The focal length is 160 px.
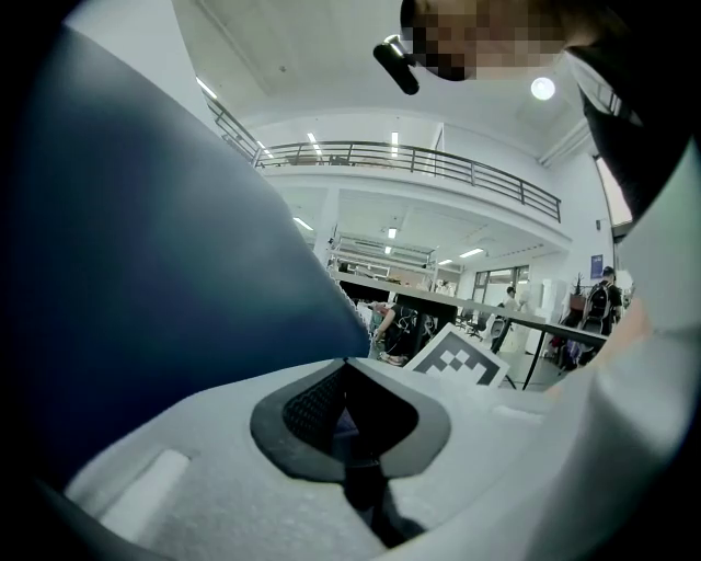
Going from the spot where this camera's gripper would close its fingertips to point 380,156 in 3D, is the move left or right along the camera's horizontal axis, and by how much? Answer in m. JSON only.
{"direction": "right", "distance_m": 0.707}

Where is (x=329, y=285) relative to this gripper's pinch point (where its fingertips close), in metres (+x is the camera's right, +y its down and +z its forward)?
(-0.033, -0.044, 0.100)

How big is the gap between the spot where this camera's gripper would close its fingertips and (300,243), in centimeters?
13.6

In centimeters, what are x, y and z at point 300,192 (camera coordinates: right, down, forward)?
(-110.2, -197.2, 346.8)

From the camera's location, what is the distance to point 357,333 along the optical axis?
0.233m

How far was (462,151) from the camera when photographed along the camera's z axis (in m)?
2.876

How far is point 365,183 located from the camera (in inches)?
112.86

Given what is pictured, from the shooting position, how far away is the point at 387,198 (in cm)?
297.6

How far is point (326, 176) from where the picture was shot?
3.020m

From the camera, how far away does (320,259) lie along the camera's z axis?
2.968 metres

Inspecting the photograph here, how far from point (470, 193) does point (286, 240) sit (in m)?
3.565

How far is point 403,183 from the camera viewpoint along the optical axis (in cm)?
273.0

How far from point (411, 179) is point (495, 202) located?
5.548ft

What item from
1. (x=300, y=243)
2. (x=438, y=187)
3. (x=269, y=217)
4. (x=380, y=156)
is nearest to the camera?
(x=269, y=217)

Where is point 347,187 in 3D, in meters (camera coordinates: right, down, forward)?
(-0.018, -1.726, 2.929)

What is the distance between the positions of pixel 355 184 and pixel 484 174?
291.1cm

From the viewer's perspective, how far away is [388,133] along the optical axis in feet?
14.732

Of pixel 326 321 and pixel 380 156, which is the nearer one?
pixel 326 321

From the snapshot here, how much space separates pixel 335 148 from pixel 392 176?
172.3 cm

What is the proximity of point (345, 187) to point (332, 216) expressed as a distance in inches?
24.84

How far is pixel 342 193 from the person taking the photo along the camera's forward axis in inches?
124.93

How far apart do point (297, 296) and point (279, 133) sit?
8202 mm

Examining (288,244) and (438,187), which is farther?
(438,187)

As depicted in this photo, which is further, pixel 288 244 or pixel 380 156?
pixel 380 156

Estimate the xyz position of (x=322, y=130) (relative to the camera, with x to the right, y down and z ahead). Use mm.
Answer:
(-975, -5503, 4924)

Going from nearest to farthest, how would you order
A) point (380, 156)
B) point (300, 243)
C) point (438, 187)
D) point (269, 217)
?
point (269, 217)
point (300, 243)
point (438, 187)
point (380, 156)
